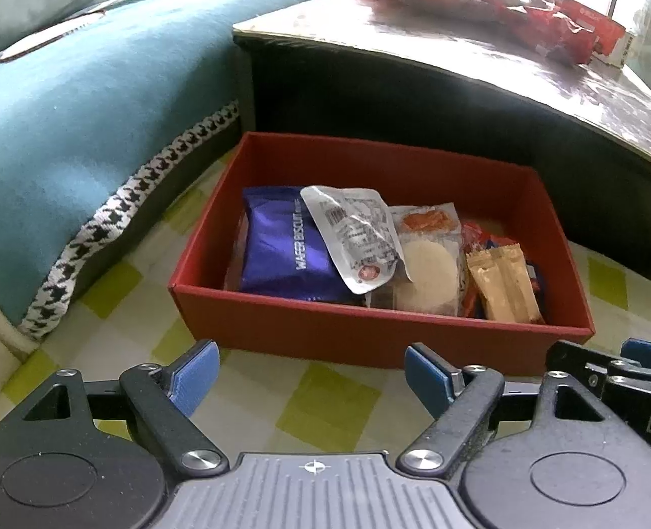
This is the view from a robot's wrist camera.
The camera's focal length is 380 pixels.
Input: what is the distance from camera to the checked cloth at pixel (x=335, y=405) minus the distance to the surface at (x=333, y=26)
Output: -4.4 inches
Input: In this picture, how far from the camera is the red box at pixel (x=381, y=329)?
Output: 8.7 inches
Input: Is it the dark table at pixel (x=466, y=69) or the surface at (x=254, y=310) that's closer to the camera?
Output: the surface at (x=254, y=310)
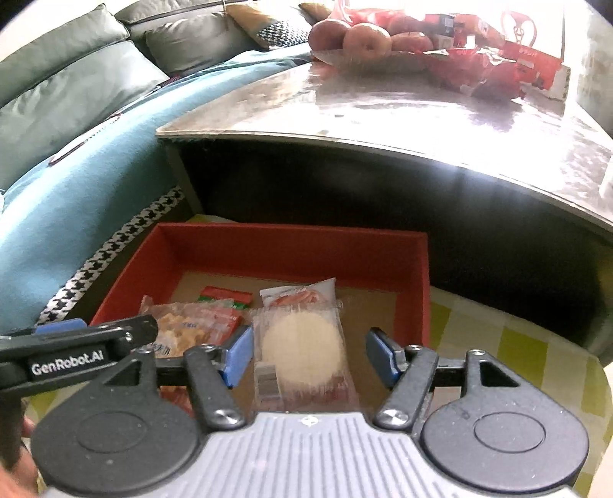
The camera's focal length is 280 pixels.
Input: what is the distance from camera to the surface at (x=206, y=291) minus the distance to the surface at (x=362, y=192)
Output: 2.5 inches
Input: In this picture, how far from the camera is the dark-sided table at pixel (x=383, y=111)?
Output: 9.4 inches
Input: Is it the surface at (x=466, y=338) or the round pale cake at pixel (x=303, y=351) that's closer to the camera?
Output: the round pale cake at pixel (x=303, y=351)
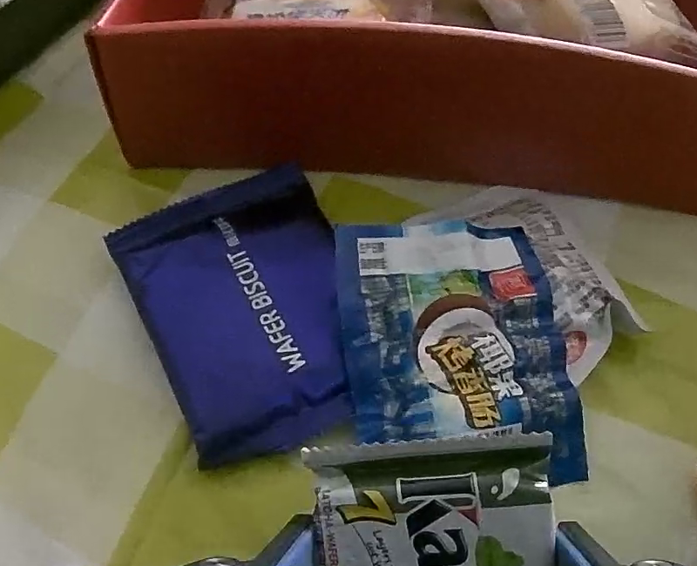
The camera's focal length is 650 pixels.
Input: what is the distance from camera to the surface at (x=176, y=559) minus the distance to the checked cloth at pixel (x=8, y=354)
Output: -1.6 inches
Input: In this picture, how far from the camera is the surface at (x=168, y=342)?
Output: 8.0 inches
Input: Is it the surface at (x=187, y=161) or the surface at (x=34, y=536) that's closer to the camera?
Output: the surface at (x=34, y=536)
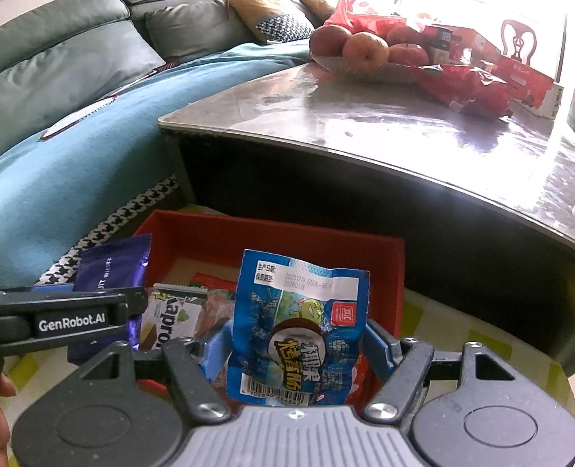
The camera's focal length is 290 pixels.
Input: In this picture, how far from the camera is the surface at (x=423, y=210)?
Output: 8.9 inches
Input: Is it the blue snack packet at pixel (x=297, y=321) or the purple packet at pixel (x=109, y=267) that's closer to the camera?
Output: the blue snack packet
